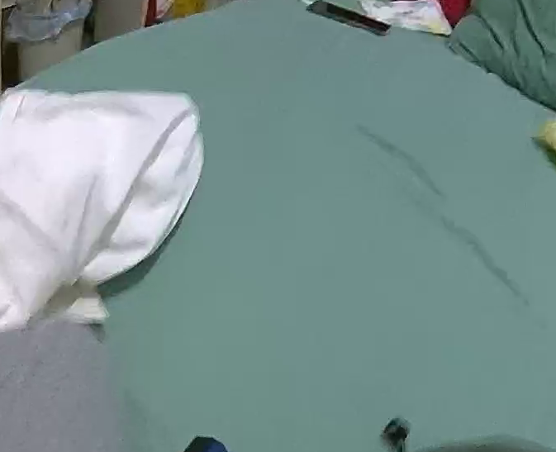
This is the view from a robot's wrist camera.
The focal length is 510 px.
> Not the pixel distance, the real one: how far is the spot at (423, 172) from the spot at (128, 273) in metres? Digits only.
0.340
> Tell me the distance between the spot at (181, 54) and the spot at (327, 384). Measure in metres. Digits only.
0.506
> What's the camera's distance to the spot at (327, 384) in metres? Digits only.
0.326
